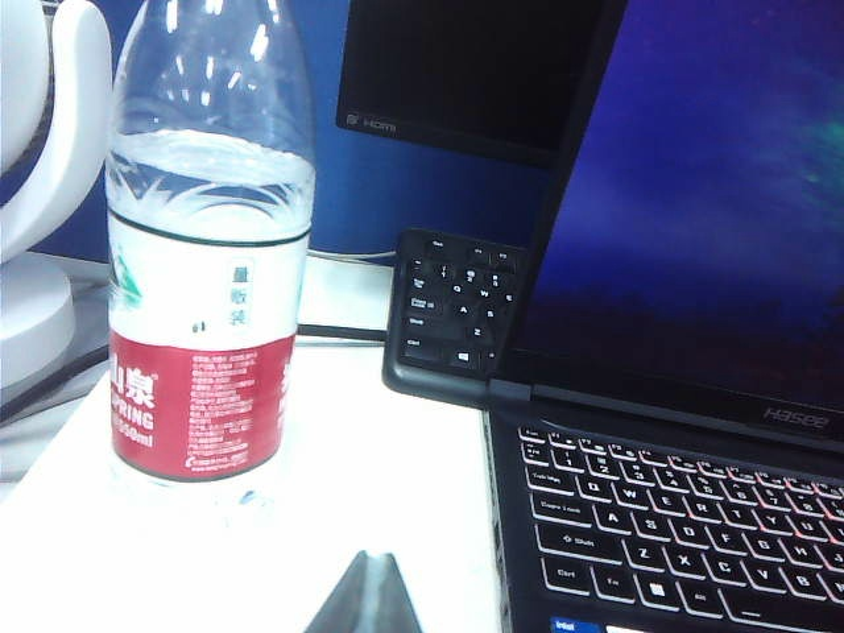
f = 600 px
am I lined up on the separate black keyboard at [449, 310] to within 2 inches No.
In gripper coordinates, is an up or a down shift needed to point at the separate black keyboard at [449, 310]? Down.
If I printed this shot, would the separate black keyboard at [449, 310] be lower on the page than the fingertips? No.
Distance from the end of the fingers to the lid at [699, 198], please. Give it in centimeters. Around 24.5 centimeters.
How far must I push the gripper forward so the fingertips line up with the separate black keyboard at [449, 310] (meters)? Around 0.284 meters.
